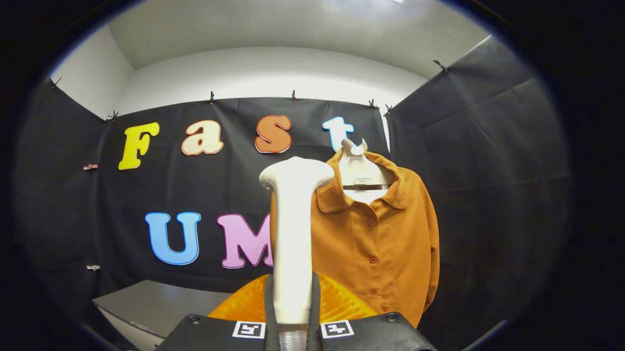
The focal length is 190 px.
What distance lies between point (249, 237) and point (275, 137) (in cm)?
62.5

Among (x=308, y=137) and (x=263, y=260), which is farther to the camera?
(x=308, y=137)

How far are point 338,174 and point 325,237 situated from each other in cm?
15.3

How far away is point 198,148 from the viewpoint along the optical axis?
889 mm

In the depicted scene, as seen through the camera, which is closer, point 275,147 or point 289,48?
point 275,147

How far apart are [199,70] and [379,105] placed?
4.854 feet

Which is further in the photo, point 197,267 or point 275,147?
point 275,147

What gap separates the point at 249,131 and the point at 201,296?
0.939 m

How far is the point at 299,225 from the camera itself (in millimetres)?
132

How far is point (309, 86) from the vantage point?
1284 millimetres

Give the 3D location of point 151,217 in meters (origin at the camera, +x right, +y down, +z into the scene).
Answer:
(-0.809, 0.224, 0.694)

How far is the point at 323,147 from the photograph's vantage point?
1.113 metres

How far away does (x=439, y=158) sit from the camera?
84.0 cm

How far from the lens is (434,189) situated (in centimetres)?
85.1

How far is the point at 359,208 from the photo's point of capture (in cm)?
39.7

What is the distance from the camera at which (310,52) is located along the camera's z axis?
146.4 cm

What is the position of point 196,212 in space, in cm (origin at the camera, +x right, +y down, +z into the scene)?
(-56.0, 19.9, 79.3)

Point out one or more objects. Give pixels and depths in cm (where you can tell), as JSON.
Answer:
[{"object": "orange button-front shirt", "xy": [383, 248], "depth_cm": 38.0}, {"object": "white hanger", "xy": [357, 168]}, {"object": "garment steamer", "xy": [291, 236], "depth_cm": 12.5}, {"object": "grey tabletop", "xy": [160, 307], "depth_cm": 25.7}]
